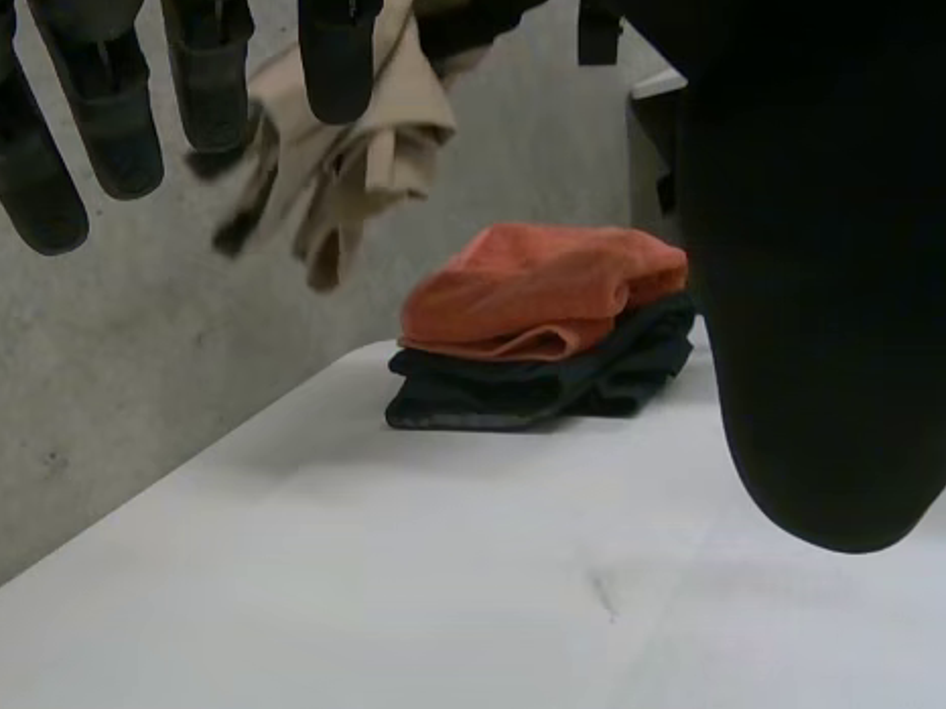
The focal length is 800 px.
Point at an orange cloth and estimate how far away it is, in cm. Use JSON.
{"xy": [532, 291], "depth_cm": 62.2}
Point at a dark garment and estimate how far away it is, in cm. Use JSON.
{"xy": [603, 382], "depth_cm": 60.9}
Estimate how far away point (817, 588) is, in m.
0.38
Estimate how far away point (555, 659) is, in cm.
39.5
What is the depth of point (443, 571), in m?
0.49
